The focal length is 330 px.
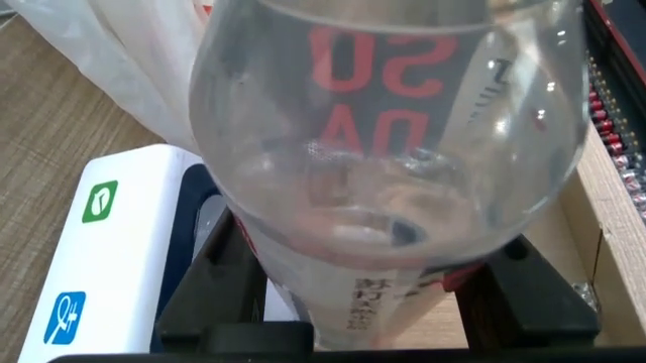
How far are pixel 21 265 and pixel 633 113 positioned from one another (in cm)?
109.9

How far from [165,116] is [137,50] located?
0.099 feet

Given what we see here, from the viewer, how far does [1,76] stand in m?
0.145

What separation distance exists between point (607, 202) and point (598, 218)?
0.016 m

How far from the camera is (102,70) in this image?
144 mm

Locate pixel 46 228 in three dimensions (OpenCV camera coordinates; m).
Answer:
(-0.124, 0.022, 0.146)

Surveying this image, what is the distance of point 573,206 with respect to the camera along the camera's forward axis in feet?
0.918

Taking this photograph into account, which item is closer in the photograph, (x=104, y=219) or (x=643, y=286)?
(x=104, y=219)

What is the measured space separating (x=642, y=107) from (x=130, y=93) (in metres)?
1.060

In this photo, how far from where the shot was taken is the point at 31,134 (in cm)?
14.9

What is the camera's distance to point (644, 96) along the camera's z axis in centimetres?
77.1

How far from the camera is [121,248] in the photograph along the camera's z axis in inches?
4.78

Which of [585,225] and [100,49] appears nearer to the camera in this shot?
[100,49]

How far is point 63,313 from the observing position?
4.58 inches

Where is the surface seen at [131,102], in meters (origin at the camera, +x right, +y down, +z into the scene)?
(-0.089, -0.036, 0.153)

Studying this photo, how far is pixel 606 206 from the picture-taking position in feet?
0.832

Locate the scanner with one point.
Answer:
[101,252]
